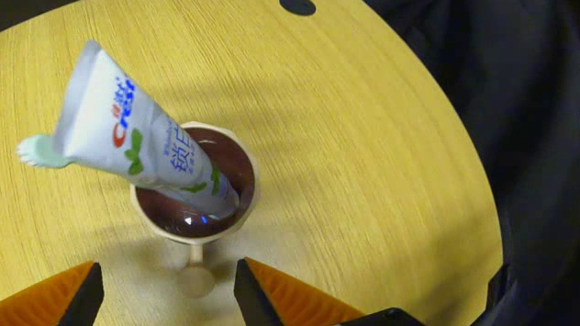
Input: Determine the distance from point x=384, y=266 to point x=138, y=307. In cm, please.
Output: 25.9 centimetres.
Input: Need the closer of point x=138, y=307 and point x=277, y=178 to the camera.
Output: Point x=138, y=307.
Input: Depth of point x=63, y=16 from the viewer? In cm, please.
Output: 28.0 centimetres.
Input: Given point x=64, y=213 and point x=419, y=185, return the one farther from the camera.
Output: Point x=419, y=185.
